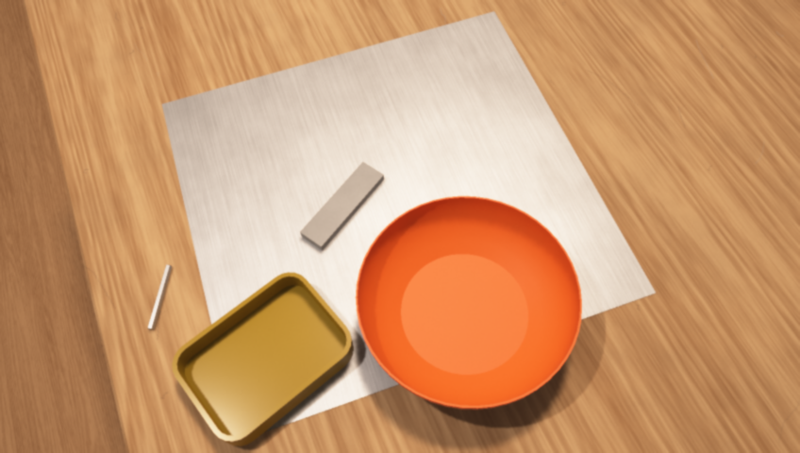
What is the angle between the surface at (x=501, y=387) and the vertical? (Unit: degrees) 52 deg.
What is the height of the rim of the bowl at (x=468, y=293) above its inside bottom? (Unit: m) 0.031 meters.
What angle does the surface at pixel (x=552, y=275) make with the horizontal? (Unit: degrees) 47 deg.
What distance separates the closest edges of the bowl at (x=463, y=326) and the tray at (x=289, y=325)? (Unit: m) 0.011 meters.
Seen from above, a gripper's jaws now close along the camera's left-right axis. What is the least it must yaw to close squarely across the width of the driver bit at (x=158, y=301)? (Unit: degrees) 8 deg.
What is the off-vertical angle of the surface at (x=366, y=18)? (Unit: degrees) 90 deg.
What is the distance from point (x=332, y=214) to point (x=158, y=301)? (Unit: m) 0.125 meters.
